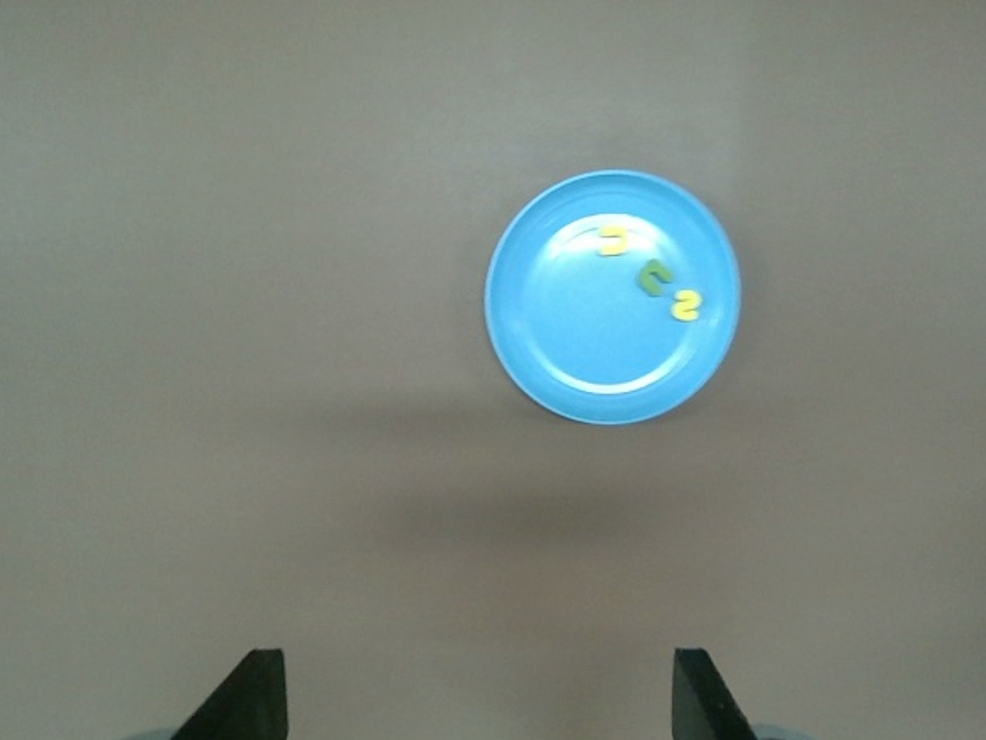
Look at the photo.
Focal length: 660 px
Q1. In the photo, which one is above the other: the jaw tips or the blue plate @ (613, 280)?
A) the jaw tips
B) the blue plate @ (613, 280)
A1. B

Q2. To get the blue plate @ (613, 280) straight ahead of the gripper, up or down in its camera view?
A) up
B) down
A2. A

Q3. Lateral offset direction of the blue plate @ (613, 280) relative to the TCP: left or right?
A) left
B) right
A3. B

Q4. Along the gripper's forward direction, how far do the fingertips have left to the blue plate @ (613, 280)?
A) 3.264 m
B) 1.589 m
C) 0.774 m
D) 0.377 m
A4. D

